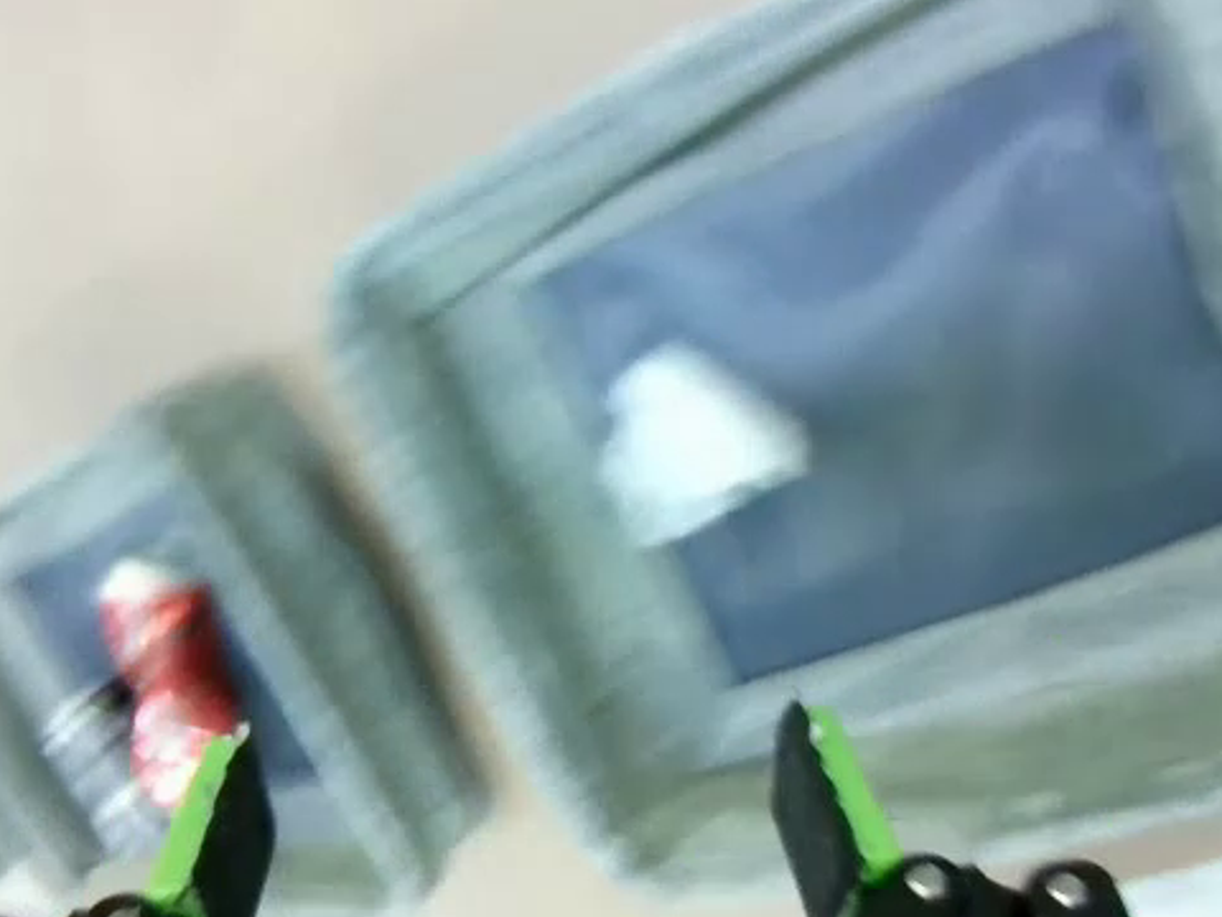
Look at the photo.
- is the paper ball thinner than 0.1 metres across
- Yes
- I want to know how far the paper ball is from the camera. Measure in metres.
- 0.285 metres
